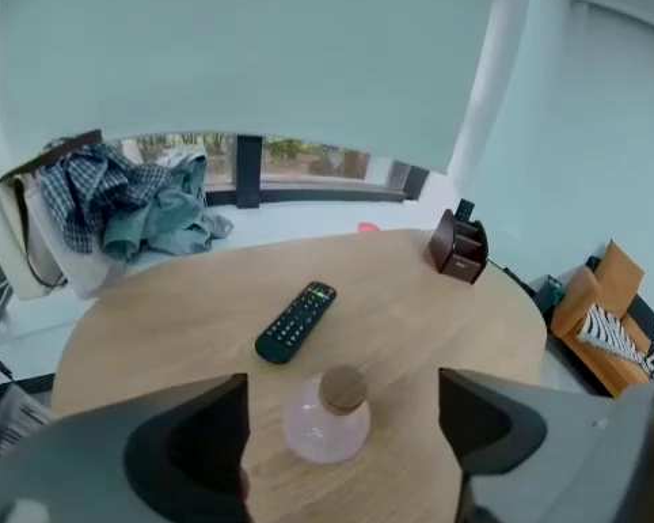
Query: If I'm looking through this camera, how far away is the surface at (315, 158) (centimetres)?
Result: Approx. 91.7 centimetres.
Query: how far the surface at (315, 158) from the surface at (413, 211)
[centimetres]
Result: Approx. 59.9 centimetres.
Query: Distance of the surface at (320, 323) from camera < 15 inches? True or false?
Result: True.
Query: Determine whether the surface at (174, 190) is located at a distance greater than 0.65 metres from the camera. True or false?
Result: False.
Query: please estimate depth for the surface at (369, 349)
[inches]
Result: Approx. 9.8 inches.
